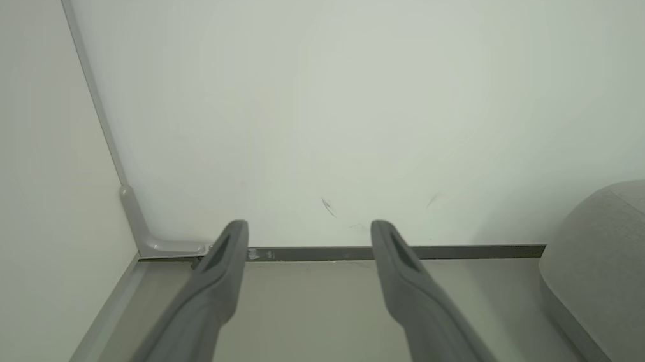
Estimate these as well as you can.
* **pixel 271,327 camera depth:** 0.702 meters
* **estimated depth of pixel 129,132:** 0.744 meters
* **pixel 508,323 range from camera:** 0.717 meters
